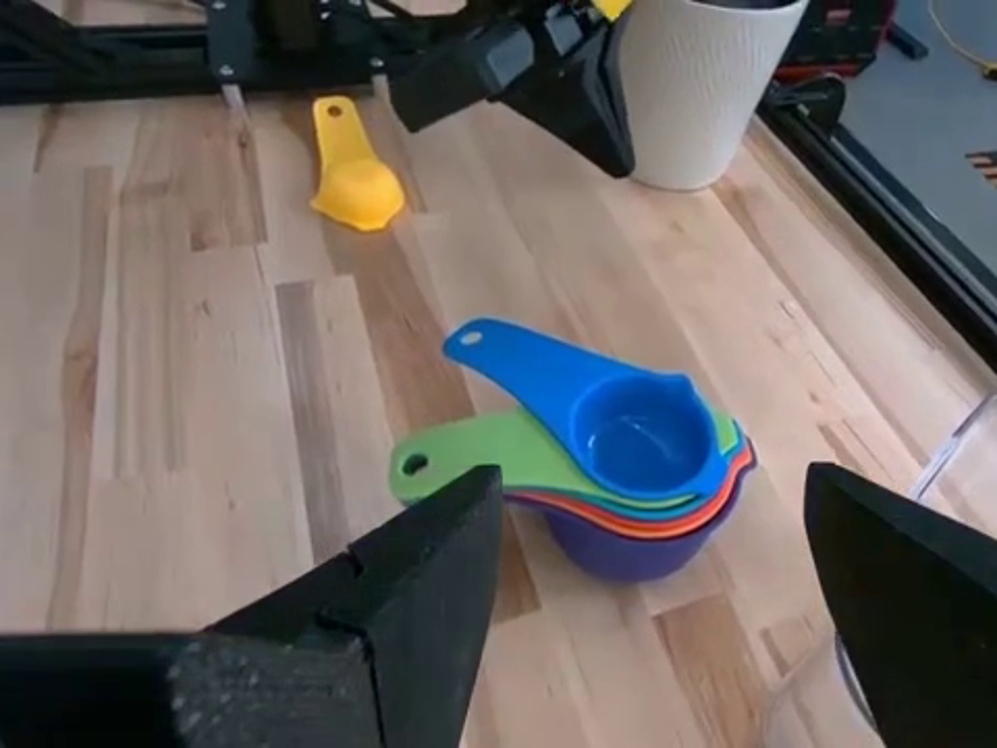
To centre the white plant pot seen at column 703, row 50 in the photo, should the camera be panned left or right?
right
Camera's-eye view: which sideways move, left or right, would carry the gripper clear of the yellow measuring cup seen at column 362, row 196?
right
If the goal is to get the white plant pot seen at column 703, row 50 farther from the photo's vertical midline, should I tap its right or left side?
left
